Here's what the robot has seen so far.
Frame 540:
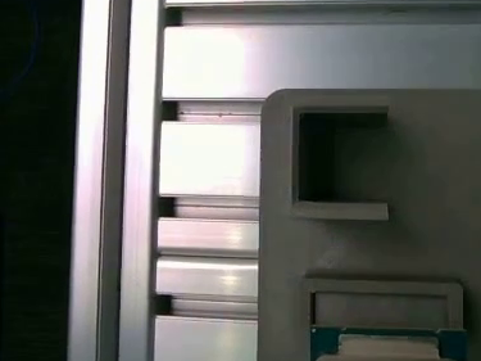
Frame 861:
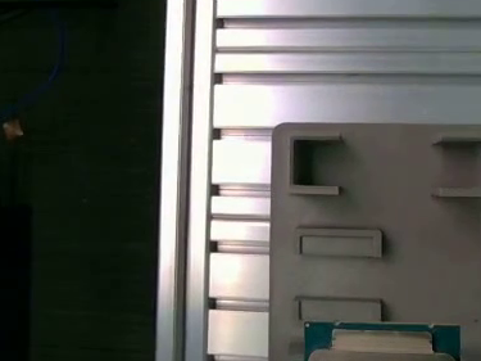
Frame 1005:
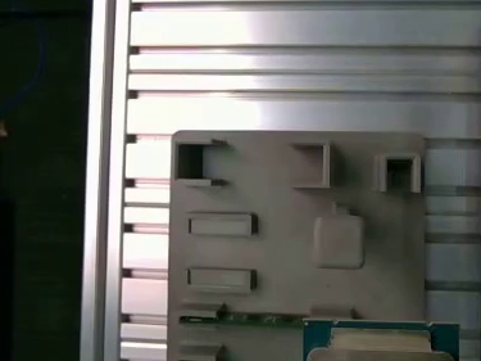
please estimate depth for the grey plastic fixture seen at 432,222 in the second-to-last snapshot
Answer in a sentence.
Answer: It's roughly 0.326 m from the lens.
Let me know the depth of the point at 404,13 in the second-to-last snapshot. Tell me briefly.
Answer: Estimated at 0.334 m.
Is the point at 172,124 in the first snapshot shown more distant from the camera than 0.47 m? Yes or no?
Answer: no
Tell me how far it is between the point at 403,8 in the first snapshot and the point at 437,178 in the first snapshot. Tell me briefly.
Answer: Best guess: 0.068 m.
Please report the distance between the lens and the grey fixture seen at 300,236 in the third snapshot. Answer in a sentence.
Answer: It's 0.429 m away.
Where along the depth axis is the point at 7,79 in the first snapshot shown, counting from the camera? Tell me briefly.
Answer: 1.242 m or so.
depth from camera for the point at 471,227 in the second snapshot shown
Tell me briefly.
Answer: Close to 0.321 m.
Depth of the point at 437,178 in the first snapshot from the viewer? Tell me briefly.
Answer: Estimated at 0.184 m.
